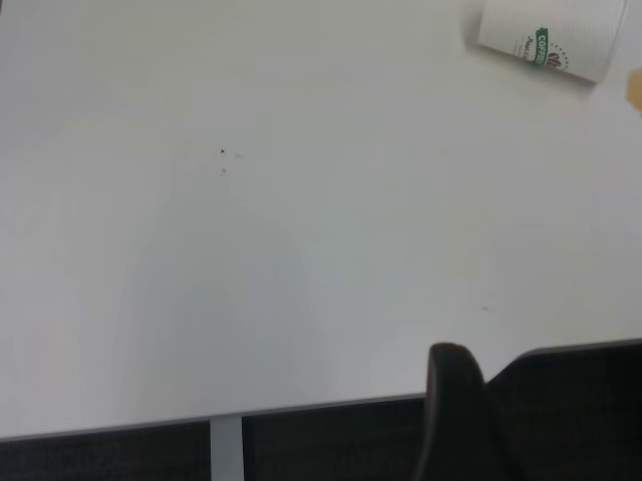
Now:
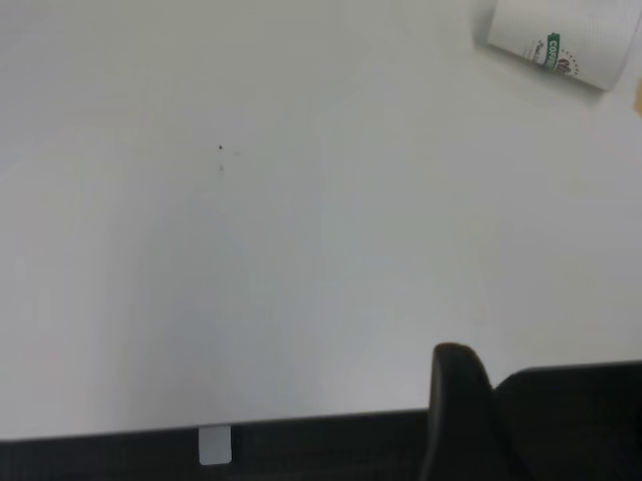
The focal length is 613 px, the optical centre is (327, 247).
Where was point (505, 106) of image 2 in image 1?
[499, 102]
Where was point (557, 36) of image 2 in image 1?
[545, 31]
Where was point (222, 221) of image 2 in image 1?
[227, 220]
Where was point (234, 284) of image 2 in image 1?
[240, 278]
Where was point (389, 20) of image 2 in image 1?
[383, 27]
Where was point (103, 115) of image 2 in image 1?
[111, 125]
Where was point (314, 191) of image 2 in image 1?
[316, 188]
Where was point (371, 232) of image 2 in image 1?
[373, 225]
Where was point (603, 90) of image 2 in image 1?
[594, 82]
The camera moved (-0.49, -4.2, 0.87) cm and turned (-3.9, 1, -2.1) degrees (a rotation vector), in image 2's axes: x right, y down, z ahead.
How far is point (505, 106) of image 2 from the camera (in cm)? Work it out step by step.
Same point in image 1: (499, 102)
Lens distortion: small
Without the rotation = (499, 102) rotated by (3.9, -1, 2.1) degrees = (497, 64)
Shift in y = 64 - 106 = -42 px
Pixels from centre = 64 - 247 = -183 px
Depth = (focal length * move down - pixels from centre * move ahead) / shift = (613 * (-4.2) - (-183) * 0.87) / (-42) = (-2574.6 - (-159.21)) / (-42) = -2415.39 / (-42) = 57.5 cm
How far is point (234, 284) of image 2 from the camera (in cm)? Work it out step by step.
Same point in image 1: (240, 278)
Lens distortion: small
Without the rotation = (240, 278) rotated by (3.9, -1, 2.1) degrees = (229, 233)
Shift in y = 233 - 284 = -51 px
Pixels from centre = 233 - 247 = -14 px
Depth = (focal length * move down - pixels from centre * move ahead) / shift = (613 * (-4.2) - (-14) * 0.87) / (-51) = (-2574.6 - (-12.18)) / (-51) = -2562.42 / (-51) = 50.2 cm
